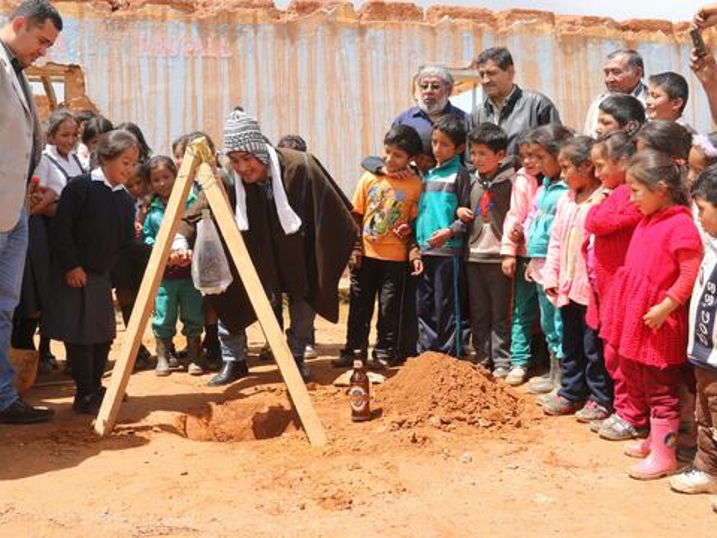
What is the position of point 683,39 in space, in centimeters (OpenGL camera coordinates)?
(422, 299, -1100)

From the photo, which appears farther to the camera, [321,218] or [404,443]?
[321,218]

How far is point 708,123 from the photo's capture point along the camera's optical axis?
11322 millimetres

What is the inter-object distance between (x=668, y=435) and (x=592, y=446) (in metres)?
0.47

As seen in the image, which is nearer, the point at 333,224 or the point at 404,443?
the point at 404,443

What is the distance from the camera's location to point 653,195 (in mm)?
3790

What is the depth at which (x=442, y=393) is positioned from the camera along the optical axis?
15.3 ft

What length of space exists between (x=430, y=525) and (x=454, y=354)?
2610 millimetres

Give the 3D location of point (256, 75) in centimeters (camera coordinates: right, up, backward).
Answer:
(-120, 228, -965)

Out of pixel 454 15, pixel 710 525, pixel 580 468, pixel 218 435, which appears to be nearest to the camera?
pixel 710 525

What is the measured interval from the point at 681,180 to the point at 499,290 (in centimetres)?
178

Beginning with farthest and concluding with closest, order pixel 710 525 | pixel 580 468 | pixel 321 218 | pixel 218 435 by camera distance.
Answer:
pixel 321 218 > pixel 218 435 > pixel 580 468 > pixel 710 525

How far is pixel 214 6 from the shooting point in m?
9.74

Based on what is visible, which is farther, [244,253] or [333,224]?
[333,224]

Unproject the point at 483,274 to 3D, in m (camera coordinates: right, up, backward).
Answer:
(0.82, -0.03, -5.51)

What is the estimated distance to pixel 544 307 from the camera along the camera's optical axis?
4987 millimetres

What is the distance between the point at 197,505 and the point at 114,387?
1.18 metres

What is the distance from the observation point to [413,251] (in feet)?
18.8

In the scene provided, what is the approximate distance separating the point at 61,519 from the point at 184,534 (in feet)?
1.75

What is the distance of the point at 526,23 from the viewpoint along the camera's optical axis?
34.2 feet

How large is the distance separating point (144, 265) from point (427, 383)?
2265mm

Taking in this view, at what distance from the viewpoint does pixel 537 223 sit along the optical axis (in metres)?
5.00

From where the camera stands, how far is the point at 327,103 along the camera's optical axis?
32.4 ft
